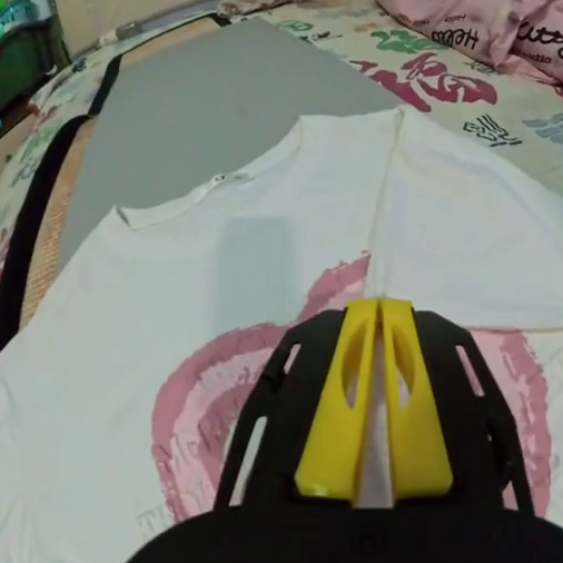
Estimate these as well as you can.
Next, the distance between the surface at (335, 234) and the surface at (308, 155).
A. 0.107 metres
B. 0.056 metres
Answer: A
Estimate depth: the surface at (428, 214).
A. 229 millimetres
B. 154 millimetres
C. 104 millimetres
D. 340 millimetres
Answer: A
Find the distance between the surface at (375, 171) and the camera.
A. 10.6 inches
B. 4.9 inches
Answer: A
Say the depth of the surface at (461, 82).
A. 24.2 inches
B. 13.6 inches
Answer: B
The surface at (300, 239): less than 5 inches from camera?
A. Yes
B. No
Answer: B
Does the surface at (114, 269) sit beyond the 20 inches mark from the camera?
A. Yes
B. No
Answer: B
